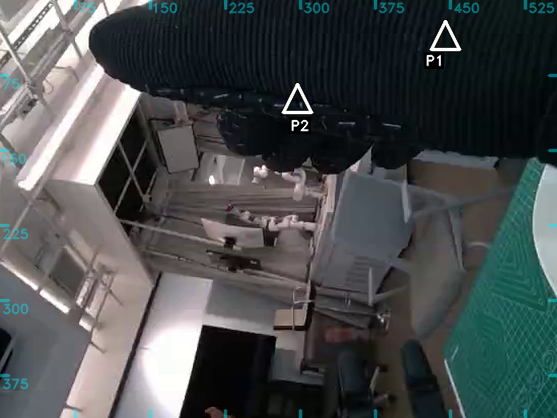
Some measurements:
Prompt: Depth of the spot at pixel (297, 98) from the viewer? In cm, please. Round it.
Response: Close to 8 cm.

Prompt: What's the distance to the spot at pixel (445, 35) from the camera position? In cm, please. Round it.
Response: 6 cm.

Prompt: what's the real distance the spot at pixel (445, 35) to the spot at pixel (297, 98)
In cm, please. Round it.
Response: Somewhere around 3 cm.

